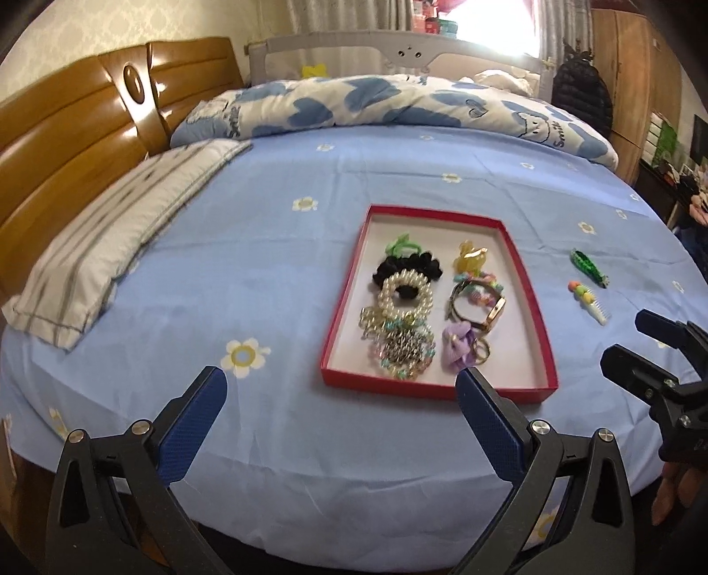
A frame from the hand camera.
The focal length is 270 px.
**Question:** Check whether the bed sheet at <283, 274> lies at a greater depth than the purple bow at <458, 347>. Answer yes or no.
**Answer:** Yes

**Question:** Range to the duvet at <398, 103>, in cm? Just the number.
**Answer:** 75.4

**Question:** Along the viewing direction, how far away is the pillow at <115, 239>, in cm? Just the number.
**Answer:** 35.2

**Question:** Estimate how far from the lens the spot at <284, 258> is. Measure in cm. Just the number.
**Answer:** 35.6

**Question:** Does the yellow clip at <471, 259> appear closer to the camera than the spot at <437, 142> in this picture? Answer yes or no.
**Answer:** Yes

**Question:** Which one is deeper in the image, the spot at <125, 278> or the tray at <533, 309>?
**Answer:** spot at <125, 278>

